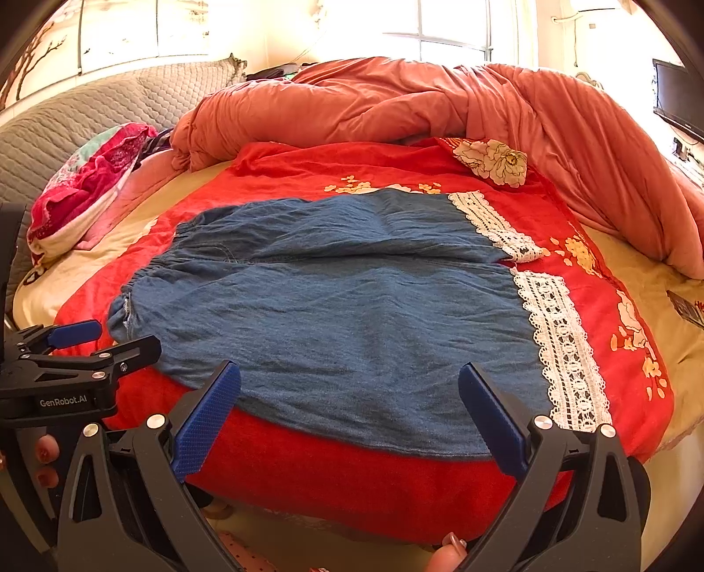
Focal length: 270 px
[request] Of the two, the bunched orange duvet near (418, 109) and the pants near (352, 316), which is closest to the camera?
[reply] The nearer one is the pants.
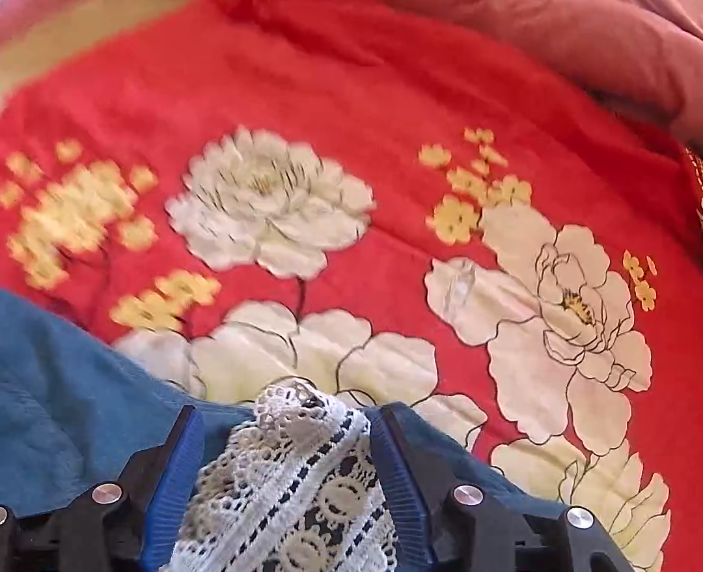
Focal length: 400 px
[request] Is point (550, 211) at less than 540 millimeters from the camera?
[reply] Yes
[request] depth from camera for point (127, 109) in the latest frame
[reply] It's roughly 234 millimeters from the lens.
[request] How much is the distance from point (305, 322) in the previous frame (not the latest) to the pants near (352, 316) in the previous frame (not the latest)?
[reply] They're about 39 millimeters apart.
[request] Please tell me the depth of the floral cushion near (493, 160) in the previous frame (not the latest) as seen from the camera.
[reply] Approximately 431 millimeters.
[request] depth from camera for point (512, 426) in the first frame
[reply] I'd estimate 65 millimeters.
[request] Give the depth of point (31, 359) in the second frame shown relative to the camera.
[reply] The depth is 119 millimeters.
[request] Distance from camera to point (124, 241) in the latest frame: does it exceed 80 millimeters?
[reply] Yes
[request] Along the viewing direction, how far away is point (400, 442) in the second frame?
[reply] Approximately 97 millimeters.
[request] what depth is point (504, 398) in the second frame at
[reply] Roughly 179 millimeters.
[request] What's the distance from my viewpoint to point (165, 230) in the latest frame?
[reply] Roughly 197 millimeters from the viewpoint.
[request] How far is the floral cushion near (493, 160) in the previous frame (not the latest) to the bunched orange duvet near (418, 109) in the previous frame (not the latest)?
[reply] Looks like 208 millimeters.
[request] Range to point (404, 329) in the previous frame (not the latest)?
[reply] Estimated at 205 millimeters.
